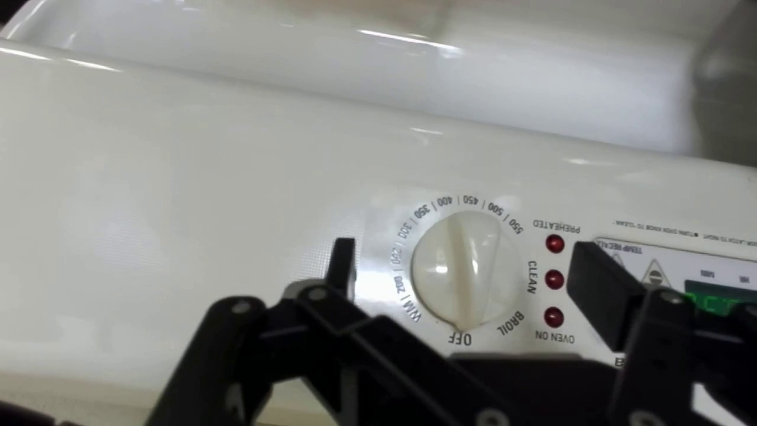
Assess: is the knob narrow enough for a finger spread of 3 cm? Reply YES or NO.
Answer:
NO
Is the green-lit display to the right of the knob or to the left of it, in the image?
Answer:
right
